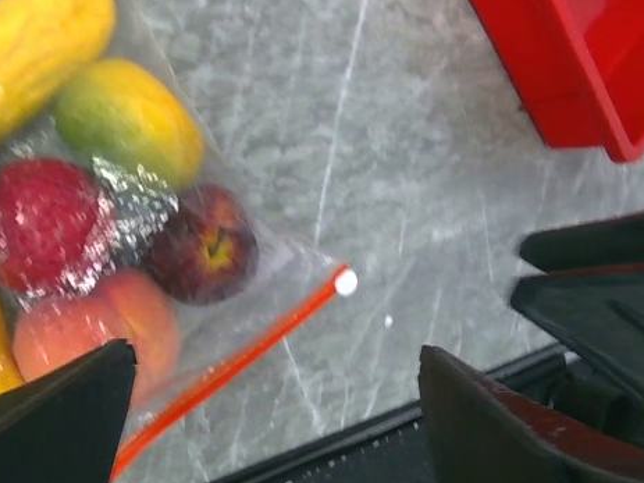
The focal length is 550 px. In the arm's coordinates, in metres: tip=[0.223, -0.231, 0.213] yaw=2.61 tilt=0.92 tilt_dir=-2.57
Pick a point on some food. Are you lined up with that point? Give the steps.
Food: at (202, 259)
Where the gripper would land, going straight down: (143, 303)
Gap right in the picture: about 0.029 m
Gap up in the picture: about 0.022 m
Picture right, in the arm's axes = (cos(yaw), sin(yaw)) = (cos(2.61), sin(2.61)) = (-0.862, 0.507)
Picture up, in the arm's axes = (-sin(yaw), cos(yaw)) = (-0.507, -0.862)
Move = gap right * picture right + gap up * picture up = 0.029 * (-0.862, 0.507) + 0.022 * (-0.507, -0.862) = (-0.036, -0.004) m
New position = tip + move = (0.223, -0.231) + (-0.036, -0.004) = (0.187, -0.235) m
Length of the move = sqrt((-0.036)^2 + (-0.004)^2) = 0.036 m
Lined up (within 0.02 m)? 0.036 >= 0.02, so no
